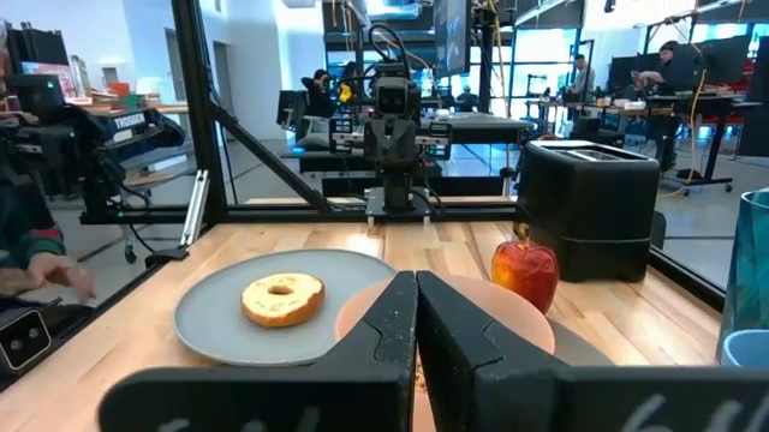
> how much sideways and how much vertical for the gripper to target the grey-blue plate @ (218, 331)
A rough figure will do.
Left: 18 cm / down: 20 cm
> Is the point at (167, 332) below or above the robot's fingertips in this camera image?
Below
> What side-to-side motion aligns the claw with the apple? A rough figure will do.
Right: 14 cm
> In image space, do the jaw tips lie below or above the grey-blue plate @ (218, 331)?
Above
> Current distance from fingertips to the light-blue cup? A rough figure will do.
27 cm
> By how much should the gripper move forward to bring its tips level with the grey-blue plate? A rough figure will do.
25 cm
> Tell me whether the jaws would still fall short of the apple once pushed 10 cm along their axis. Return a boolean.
True
